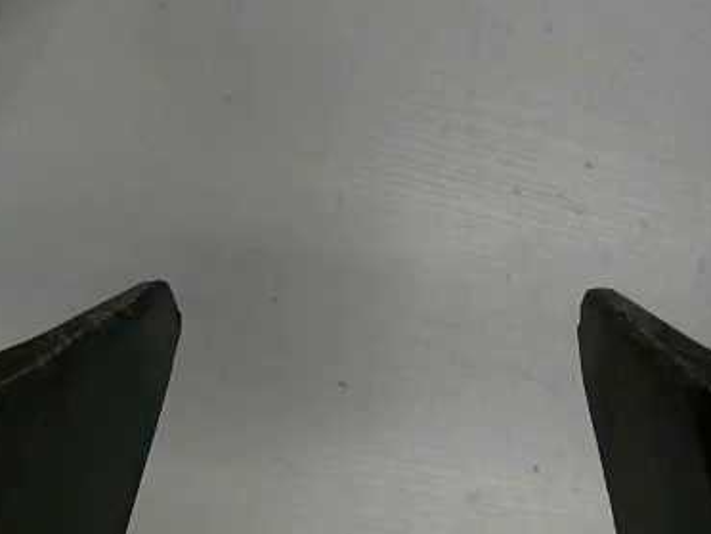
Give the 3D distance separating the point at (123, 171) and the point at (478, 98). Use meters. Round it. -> 0.16 m
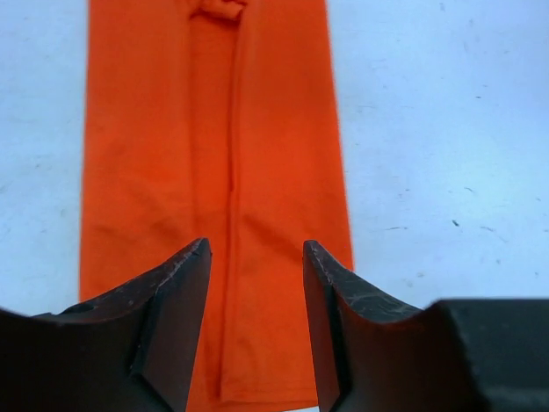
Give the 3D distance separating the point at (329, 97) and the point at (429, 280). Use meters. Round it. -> 0.21 m
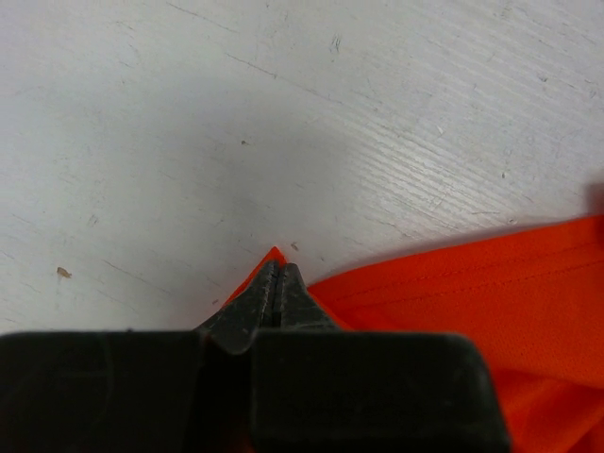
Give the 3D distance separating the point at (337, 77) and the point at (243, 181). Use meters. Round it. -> 0.06 m
